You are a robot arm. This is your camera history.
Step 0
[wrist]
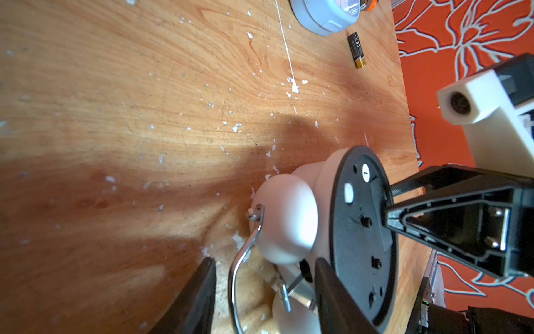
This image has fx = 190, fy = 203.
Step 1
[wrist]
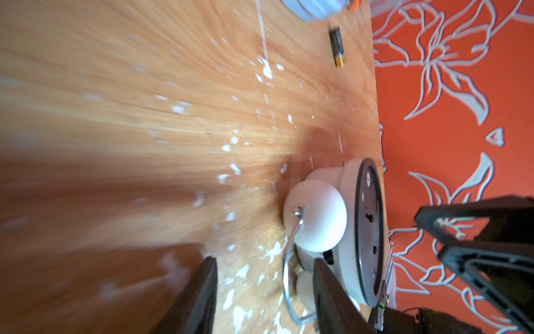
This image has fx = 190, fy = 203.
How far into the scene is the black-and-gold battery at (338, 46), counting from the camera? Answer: approx. 274 mm
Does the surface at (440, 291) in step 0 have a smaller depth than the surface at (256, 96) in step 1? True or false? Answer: false
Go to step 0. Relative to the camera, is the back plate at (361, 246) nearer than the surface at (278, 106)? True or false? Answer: true
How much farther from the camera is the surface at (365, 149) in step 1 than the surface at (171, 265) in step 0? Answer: 312 mm
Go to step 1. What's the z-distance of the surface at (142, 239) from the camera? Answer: approx. 76 mm
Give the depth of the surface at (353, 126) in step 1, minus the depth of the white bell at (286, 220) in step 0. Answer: 254 mm
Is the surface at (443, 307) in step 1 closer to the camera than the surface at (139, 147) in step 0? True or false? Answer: false
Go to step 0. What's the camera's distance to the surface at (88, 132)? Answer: approx. 77 mm
